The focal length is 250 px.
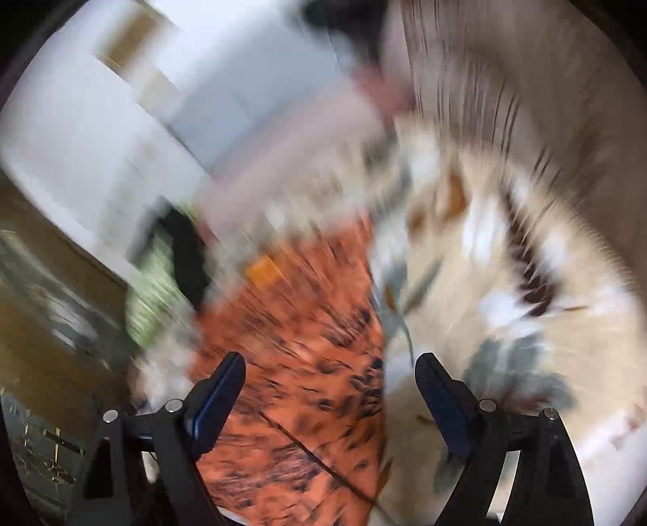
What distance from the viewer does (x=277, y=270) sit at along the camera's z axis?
1.843ft

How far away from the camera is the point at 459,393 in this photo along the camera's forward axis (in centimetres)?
7.3

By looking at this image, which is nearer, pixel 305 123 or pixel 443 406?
pixel 443 406

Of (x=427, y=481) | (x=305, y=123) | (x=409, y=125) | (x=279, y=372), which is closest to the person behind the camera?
(x=427, y=481)

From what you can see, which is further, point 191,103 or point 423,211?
point 191,103

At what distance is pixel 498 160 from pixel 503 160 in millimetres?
12

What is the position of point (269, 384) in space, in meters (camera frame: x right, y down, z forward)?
(-0.090, 0.153, 0.355)

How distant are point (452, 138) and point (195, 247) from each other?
0.85 meters

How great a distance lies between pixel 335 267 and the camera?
45.3 centimetres

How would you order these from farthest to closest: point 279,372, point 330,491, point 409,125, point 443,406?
point 409,125
point 279,372
point 330,491
point 443,406

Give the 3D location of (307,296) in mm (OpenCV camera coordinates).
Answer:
(-37, 21, 444)

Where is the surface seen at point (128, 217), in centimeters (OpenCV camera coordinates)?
(-102.0, -34.3, 93.9)

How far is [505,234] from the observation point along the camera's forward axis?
0.28 m

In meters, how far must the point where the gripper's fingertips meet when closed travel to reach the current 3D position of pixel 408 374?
0.17

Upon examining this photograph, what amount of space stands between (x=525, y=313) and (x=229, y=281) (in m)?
0.71

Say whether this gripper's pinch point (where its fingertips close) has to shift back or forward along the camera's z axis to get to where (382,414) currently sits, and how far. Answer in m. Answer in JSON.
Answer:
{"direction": "forward", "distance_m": 0.112}

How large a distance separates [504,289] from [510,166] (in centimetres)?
23.3

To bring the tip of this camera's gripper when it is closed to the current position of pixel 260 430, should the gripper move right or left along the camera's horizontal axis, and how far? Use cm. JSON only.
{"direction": "left", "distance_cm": 9.8}

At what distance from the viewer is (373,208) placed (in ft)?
1.68

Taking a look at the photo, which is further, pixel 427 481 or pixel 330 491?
pixel 330 491

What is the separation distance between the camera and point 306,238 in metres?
0.59

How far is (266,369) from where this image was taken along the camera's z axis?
1.249 ft

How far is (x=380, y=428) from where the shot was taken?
0.23 metres

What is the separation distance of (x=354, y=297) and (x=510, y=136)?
1.262 ft

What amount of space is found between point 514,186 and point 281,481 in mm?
548

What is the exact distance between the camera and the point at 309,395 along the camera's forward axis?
0.30m

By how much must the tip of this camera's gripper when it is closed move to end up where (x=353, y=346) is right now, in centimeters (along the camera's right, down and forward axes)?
(3.2, 4.5, 19.3)
